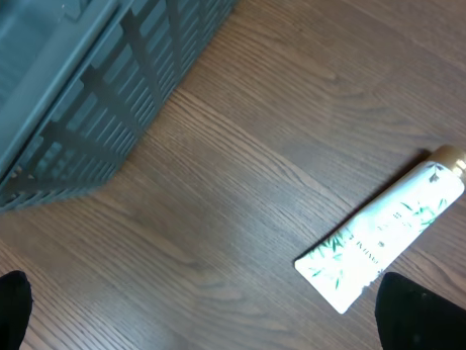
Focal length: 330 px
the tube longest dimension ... 8 inches
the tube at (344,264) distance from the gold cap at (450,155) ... 6 inches
